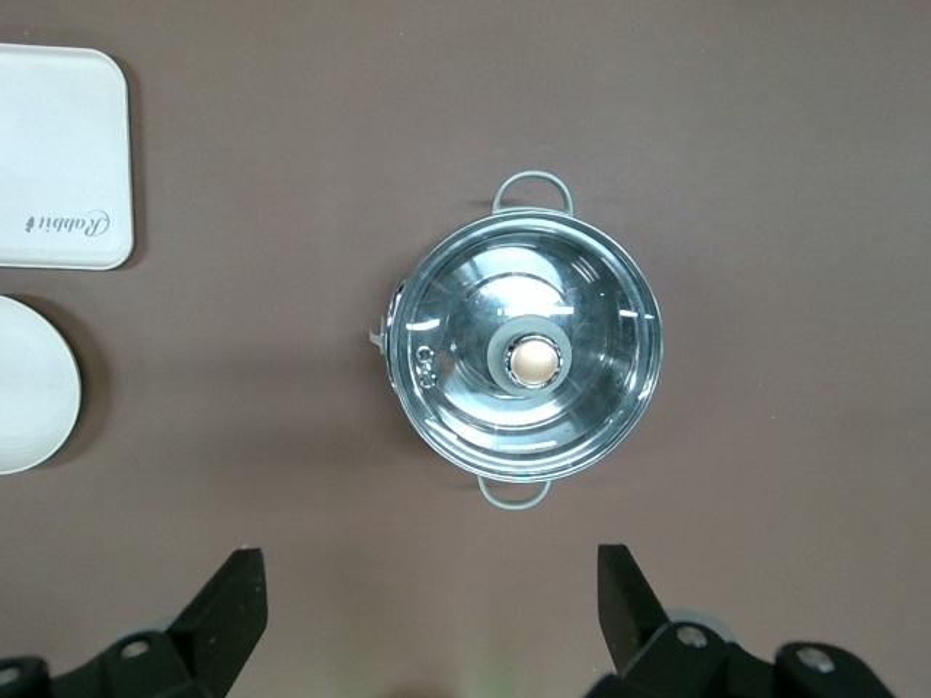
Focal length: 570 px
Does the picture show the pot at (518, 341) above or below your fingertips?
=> above
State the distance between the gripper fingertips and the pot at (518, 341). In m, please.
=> 0.299m
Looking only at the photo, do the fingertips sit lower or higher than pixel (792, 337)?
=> lower
